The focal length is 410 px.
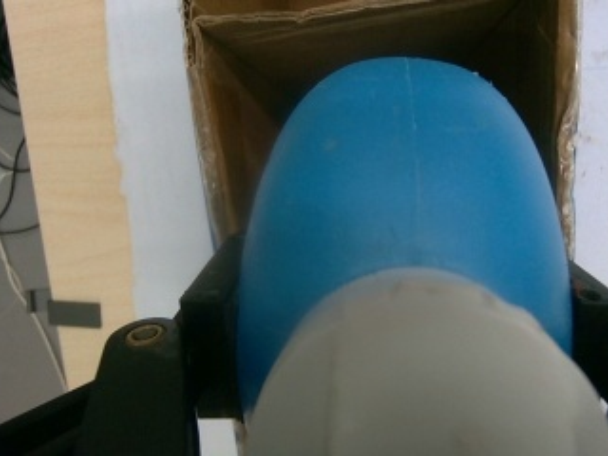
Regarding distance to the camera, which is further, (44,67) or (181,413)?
(44,67)

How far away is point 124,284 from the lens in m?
0.324

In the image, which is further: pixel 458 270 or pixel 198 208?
pixel 198 208

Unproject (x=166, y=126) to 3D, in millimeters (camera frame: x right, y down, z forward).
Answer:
(-92, -69, 288)

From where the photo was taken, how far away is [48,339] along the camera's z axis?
1.110 metres

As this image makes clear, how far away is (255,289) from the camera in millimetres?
85

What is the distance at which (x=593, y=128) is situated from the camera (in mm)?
250

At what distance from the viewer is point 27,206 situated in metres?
1.030

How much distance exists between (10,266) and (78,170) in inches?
37.66

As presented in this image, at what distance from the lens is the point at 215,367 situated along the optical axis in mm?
86

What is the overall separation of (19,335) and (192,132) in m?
1.109

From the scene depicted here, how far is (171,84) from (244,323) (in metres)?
0.238

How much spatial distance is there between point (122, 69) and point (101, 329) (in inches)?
7.69

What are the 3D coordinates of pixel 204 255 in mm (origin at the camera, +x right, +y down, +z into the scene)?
(-71, 20, 305)

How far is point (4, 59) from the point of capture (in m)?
0.964

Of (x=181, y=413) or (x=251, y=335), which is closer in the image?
(x=181, y=413)

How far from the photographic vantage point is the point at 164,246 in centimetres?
30.9

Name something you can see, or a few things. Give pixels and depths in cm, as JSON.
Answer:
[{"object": "blue bottle", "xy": [403, 190], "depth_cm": 7.9}]
